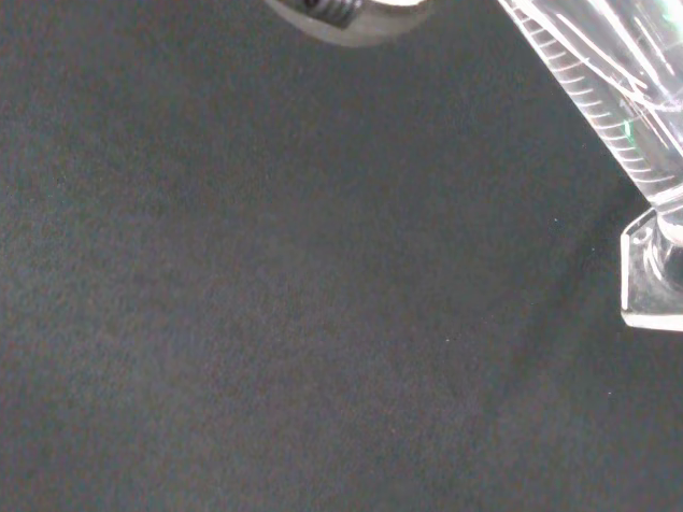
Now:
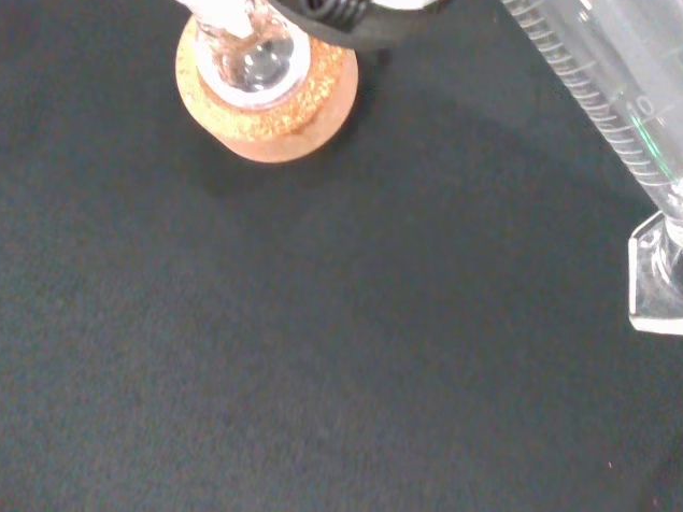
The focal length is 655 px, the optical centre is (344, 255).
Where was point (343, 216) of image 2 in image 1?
out of view
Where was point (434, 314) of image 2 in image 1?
[384, 81]
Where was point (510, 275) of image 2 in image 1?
[465, 33]
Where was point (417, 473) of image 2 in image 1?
[372, 248]
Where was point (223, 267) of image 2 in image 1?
[124, 30]
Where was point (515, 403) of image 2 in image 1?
[469, 170]
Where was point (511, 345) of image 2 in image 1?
[465, 111]
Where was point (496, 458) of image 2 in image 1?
[449, 226]
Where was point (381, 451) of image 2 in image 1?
[333, 229]
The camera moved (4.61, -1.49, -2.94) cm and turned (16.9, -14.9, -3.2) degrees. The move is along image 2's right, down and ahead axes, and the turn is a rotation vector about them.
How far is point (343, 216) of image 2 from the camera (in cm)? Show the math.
Same point in image 1: out of view, so can't triangulate
Estimated depth ≈ 30.2 cm
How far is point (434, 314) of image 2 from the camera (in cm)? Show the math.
Same point in image 1: (384, 81)
Lens distortion: small
Without the rotation = (384, 81) rotated by (-16.9, 14.9, 3.2) degrees = (563, 283)
Shift in x = 563 − 434 = 129 px
Pixels from centre = 563 − 344 = 219 px
Depth = (focal length × move right − pixels from centre × move ahead) ÷ shift = (655 × 4.61 − 219 × (-2.94)) ÷ 129 = (3019.55 − (-643.86)) ÷ 129 = 3663.41 ÷ 129 = 28.4 cm
